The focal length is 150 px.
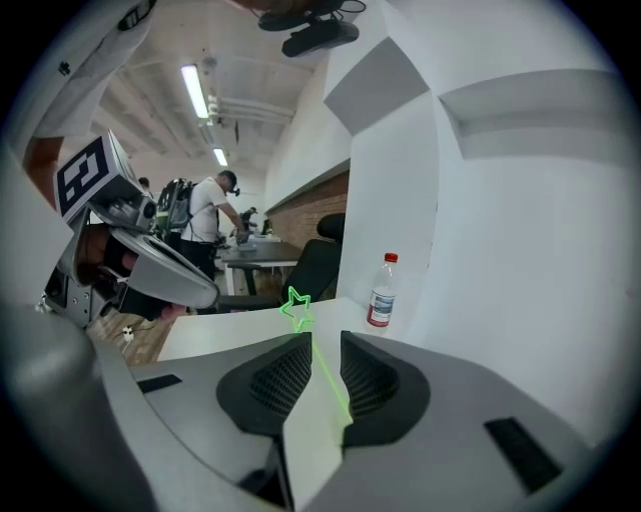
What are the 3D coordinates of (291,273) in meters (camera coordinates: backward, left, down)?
(-1.115, 0.227, 0.127)

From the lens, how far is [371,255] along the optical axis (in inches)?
19.69

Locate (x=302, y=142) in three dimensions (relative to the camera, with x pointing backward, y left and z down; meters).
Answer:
(-1.316, 0.195, -1.162)

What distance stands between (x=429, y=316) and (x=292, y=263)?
1.121 meters

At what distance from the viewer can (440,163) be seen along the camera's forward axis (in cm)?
27.1

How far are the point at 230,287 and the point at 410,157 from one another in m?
1.345

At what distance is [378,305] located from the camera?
0.350 meters

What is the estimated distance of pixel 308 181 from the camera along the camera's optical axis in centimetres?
115.5

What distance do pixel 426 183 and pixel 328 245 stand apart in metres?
0.692

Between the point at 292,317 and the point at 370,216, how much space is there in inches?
16.50

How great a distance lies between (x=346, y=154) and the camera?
70.1 centimetres

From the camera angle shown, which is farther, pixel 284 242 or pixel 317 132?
pixel 284 242

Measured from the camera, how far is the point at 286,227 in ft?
7.866

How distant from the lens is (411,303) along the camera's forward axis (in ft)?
1.167

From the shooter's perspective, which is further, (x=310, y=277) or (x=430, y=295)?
(x=310, y=277)

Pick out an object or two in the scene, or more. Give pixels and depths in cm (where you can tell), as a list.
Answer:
- person (211, 214): 103.3 cm
- star (295, 305)

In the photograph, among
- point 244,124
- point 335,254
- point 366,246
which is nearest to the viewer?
point 366,246

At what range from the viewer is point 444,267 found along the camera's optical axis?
29.9 centimetres
